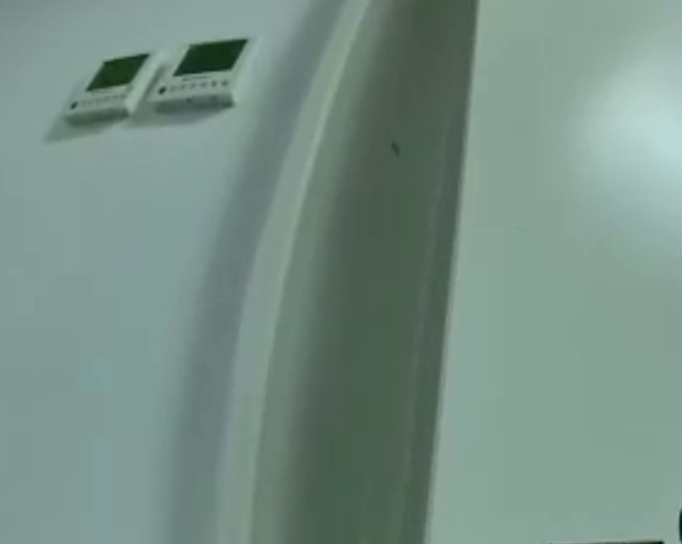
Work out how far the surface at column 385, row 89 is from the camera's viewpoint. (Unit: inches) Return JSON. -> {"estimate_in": 11.4}
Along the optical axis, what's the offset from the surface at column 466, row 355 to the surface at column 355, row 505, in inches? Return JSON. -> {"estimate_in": 1.0}
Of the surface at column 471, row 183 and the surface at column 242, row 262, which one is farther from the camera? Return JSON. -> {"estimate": "surface at column 242, row 262"}
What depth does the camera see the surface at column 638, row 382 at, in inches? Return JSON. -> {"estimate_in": 5.2}
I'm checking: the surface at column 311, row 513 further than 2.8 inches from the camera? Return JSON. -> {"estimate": true}
